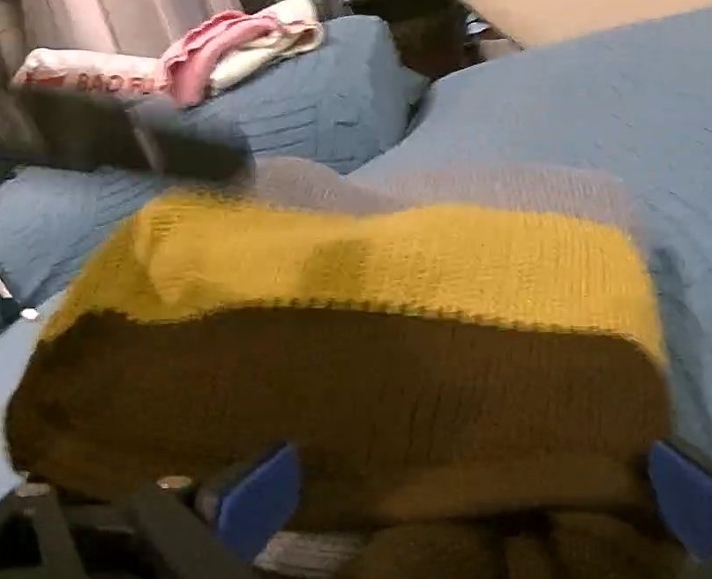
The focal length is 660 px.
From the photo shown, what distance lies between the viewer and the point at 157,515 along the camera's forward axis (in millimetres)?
87

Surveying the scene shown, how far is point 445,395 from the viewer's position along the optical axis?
0.493ft

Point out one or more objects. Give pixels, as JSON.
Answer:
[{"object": "knitted sweater", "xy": [341, 356]}, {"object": "pink cloth", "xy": [218, 42]}]

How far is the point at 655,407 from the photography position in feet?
0.445

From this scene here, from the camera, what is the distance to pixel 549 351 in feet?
0.488

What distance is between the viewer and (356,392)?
157 mm

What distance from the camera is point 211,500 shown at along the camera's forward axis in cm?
9.8
